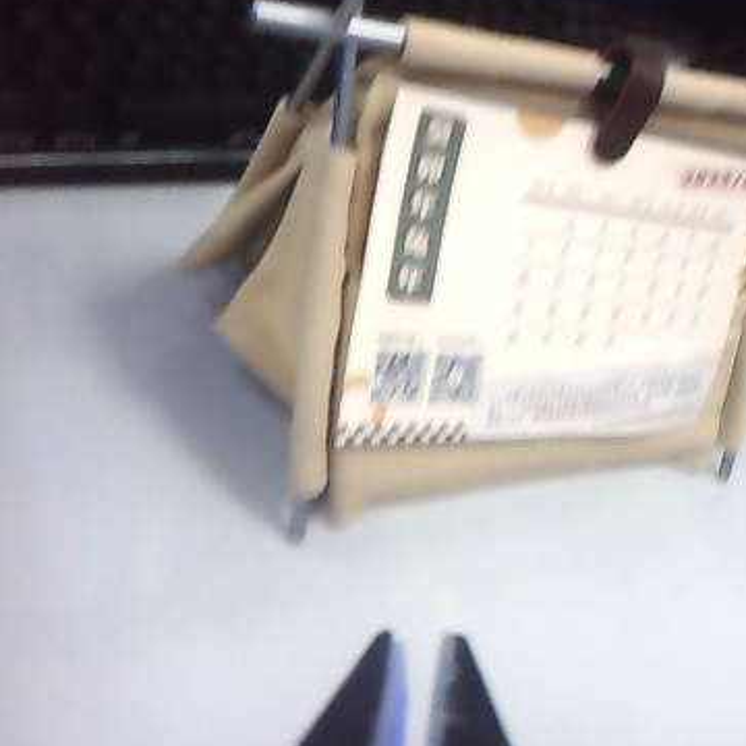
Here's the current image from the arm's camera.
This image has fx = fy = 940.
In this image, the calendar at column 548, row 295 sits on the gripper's right.
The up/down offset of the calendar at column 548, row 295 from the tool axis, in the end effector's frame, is 0.084 m down.
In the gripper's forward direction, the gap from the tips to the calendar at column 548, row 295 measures 0.214 m.
